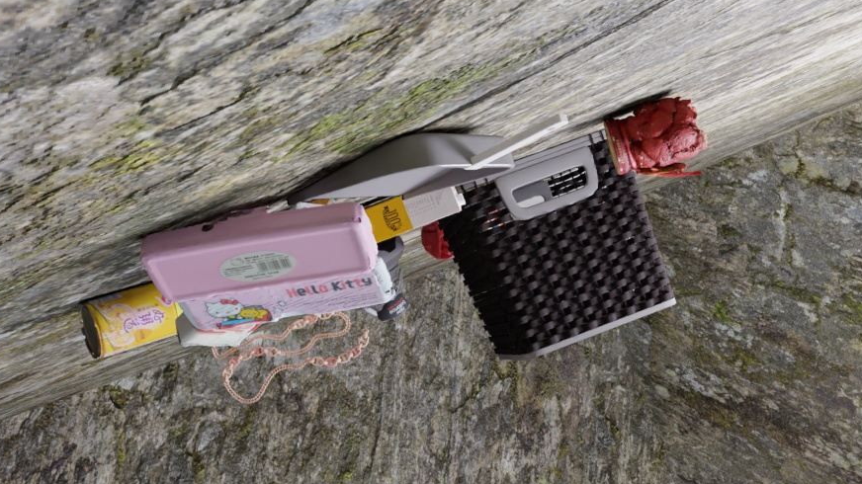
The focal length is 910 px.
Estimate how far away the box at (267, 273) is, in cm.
81.3
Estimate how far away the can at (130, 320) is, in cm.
103.6
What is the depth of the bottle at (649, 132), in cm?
108.5
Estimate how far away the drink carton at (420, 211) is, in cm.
105.4
